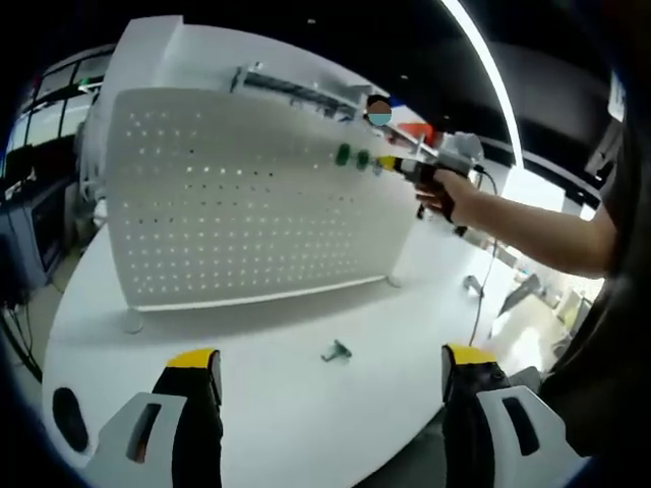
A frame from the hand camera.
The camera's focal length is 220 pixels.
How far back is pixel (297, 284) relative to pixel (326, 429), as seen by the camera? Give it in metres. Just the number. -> 0.254
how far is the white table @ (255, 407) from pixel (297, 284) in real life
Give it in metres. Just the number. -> 0.285
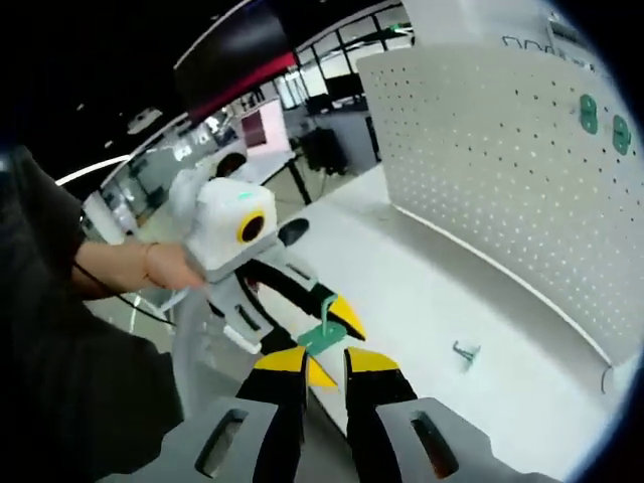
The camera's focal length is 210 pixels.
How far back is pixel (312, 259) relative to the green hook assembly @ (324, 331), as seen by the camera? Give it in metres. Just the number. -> 0.317
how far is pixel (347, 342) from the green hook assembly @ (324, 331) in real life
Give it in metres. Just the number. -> 0.177
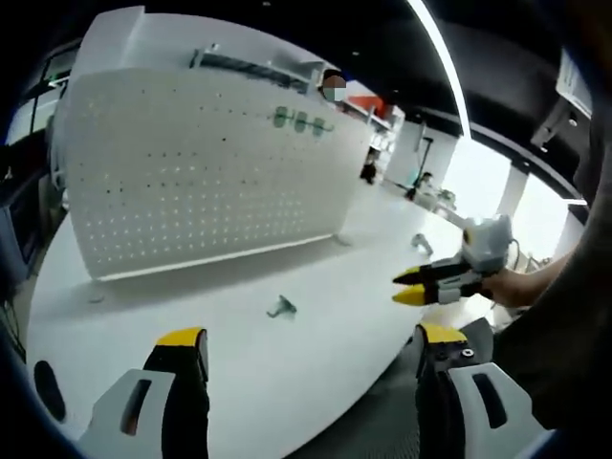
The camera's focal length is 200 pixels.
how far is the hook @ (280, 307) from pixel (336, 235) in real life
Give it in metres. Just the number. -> 0.381
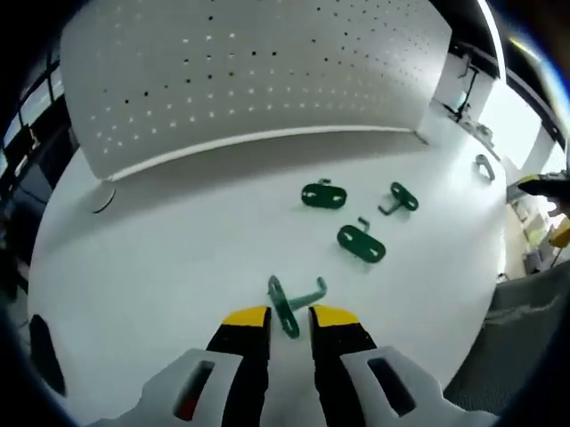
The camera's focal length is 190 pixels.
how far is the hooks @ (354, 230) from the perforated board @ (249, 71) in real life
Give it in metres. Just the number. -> 0.212
